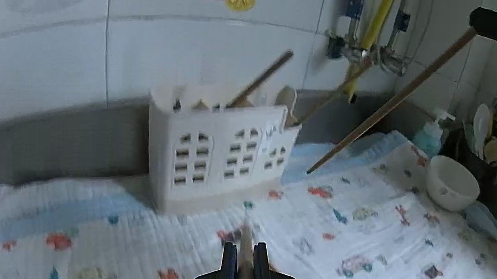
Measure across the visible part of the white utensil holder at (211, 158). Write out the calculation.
Physical size: about 15.1 cm
Edge pixels: (223, 85), (226, 203)
Apparent size = sqrt((226 - 223)^2 + (203 - 85)^2) = 118 px
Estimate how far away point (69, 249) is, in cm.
26.9
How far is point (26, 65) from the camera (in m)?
0.241
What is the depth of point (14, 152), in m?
0.269
